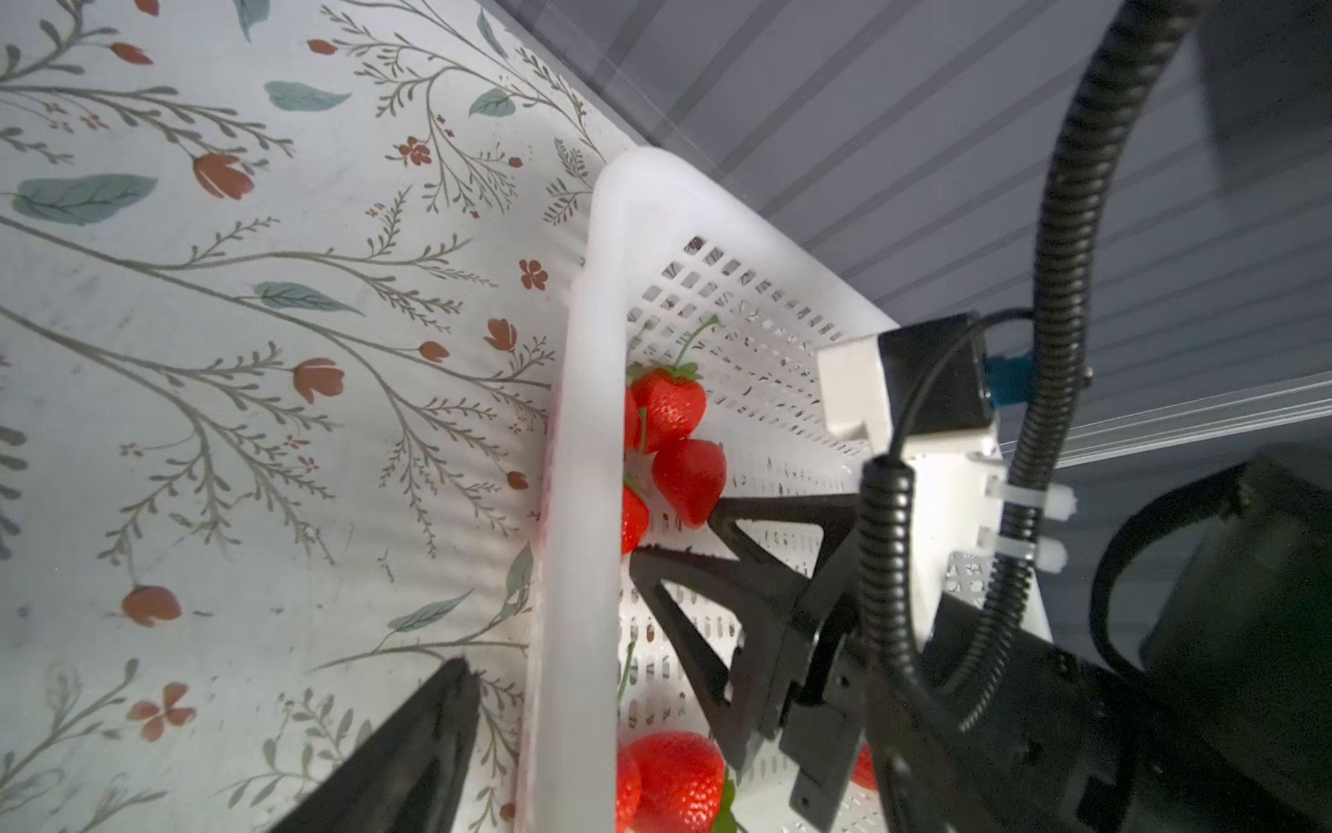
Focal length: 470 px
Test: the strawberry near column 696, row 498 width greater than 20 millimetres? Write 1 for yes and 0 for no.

1

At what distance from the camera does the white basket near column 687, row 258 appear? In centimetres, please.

approx. 20.3 centimetres

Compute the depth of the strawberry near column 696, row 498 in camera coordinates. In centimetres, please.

approx. 23.3 centimetres

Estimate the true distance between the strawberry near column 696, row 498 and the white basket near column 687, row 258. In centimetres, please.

approx. 10.7 centimetres

